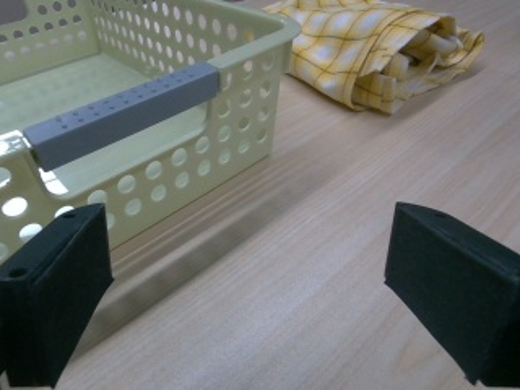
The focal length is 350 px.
**Let me know the length of the grey handle at pixel (88, 127).
(A) 41 mm
(B) 77 mm
(C) 22 mm
(D) 12 mm**
B

